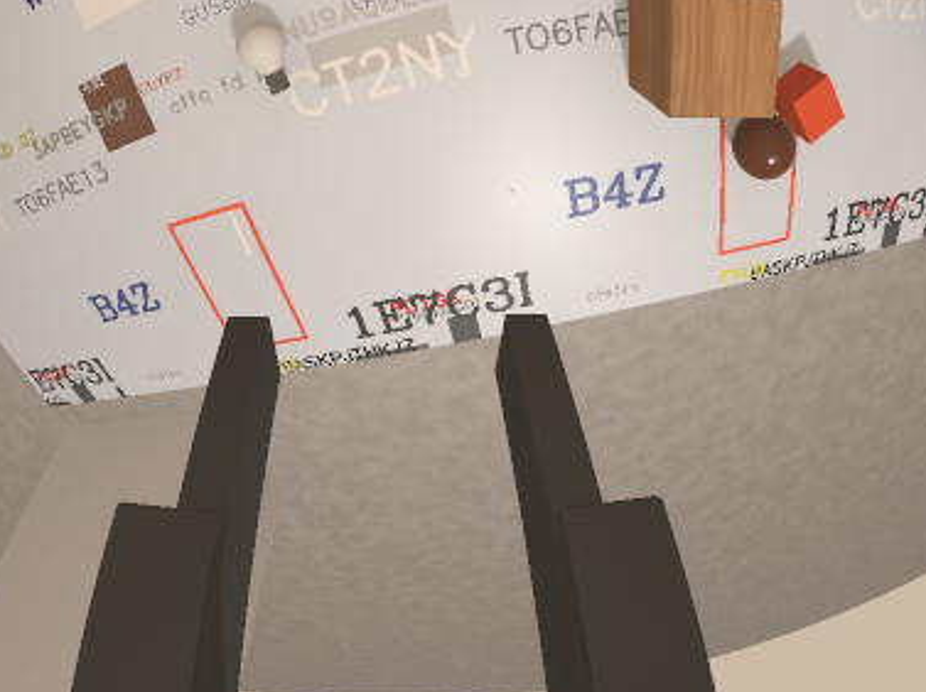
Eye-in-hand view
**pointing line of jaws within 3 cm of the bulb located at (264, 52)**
Nope.

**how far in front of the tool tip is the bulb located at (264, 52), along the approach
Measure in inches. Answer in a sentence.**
The fingertips would draw level with the bulb located at (264, 52) after a forward move of 6.3 in.

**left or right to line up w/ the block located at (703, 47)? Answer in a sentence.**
To line up with the block located at (703, 47), the gripper must shift right.

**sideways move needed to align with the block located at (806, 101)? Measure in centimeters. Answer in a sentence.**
Relative to the jaws, the side-to-side position of the block located at (806, 101) is 22.9 cm right.

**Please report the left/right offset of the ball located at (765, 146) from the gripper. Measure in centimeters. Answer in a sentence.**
The sideways correction needed to align the end effector with the ball located at (765, 146) is 20.2 cm right.

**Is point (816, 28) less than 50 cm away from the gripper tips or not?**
Yep.

